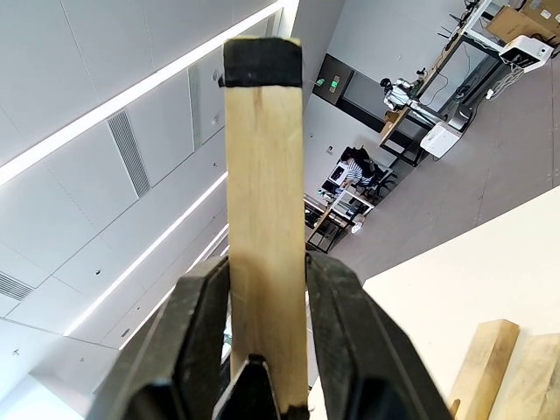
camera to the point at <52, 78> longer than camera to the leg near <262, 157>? Yes
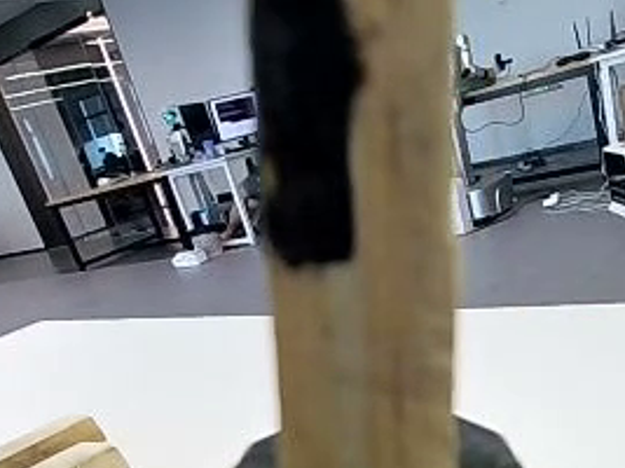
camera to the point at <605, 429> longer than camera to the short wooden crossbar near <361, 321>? Yes
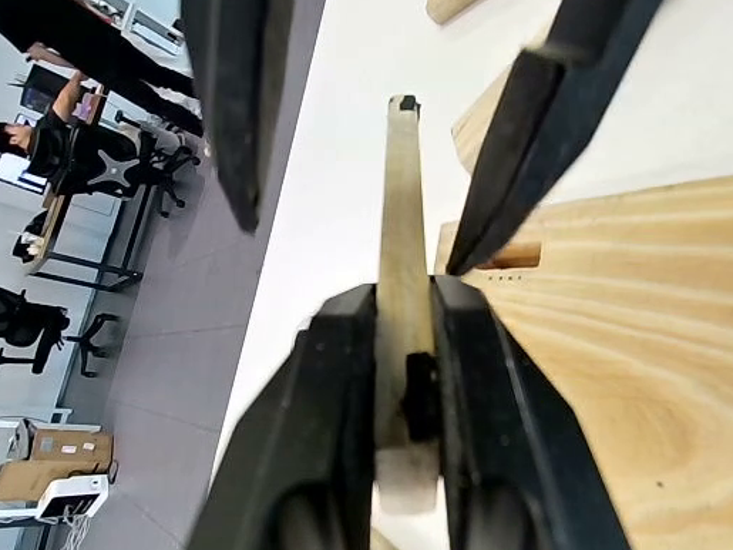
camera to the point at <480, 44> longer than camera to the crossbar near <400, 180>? Yes
